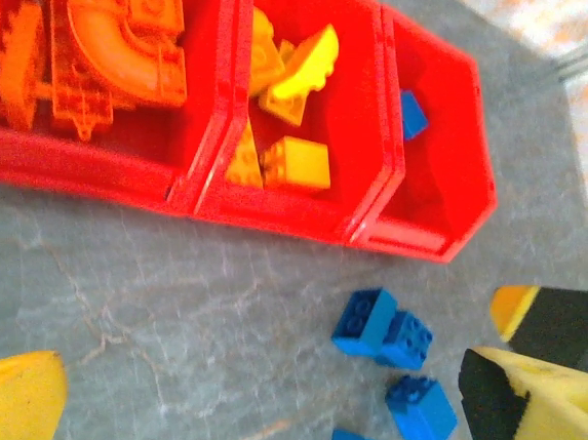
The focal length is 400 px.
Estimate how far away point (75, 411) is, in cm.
21.3
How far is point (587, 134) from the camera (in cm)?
66.7
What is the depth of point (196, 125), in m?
0.22
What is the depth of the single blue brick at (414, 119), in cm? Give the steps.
Physical size ≈ 4.1 cm
Endpoints: (412, 92), (416, 135)
Apparent size = √((416 - 412)² + (135 - 92)²) = 43 px
Distance = focal length × physical size / apparent size = 400 × 4.1 / 43 = 38.1 cm
